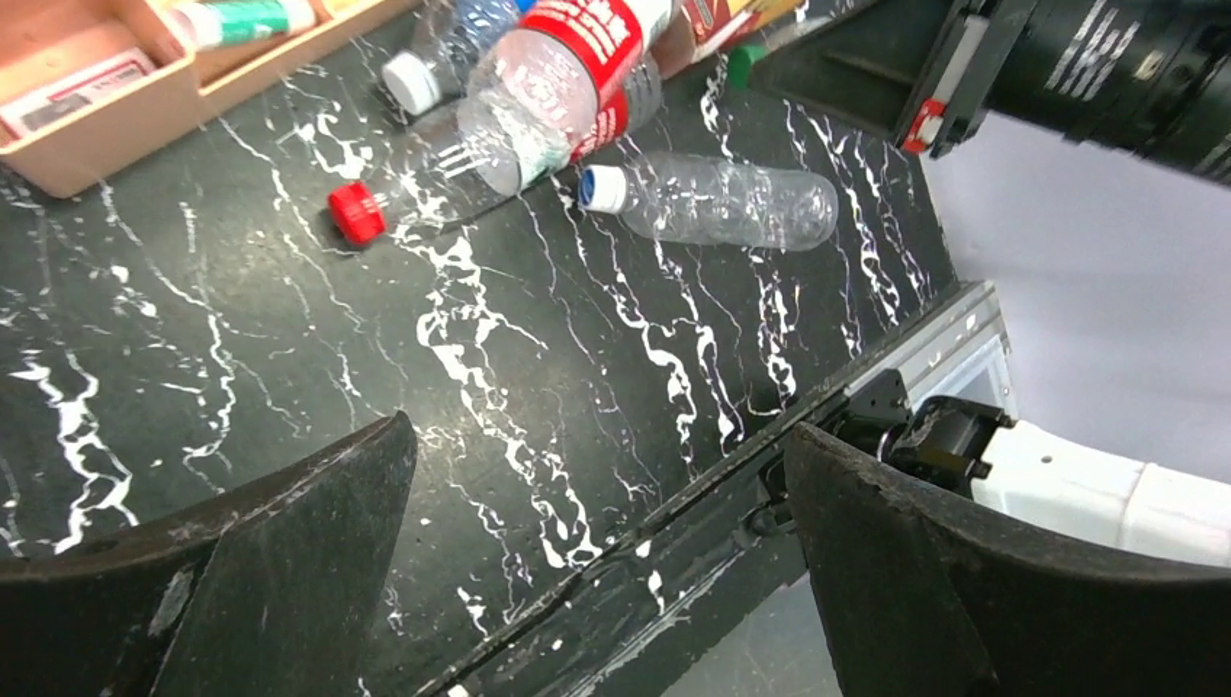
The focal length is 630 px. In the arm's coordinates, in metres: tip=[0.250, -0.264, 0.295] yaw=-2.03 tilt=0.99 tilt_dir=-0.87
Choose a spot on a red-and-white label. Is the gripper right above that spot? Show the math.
Red-and-white label: pixel (617, 122)
Going straight down, the gripper lands at: (369, 386)
Gap right in the picture: about 0.143 m
Gap up in the picture: about 0.170 m
Picture right, in the arm's axes = (cos(yaw), sin(yaw)) = (cos(-2.03), sin(-2.03)) = (-0.443, -0.896)
Picture up, in the arm's axes = (-sin(yaw), cos(yaw)) = (0.896, -0.443)
Move = gap right * picture right + gap up * picture up = 0.143 * (-0.443, -0.896) + 0.170 * (0.896, -0.443) = (0.089, -0.203) m
Goal = tip + move = (0.250, -0.264) + (0.089, -0.203) = (0.339, -0.467) m
Length of the move = sqrt(0.089^2 + (-0.203)^2) = 0.222 m
Lined up (within 0.02 m)? 0.222 >= 0.02, so no
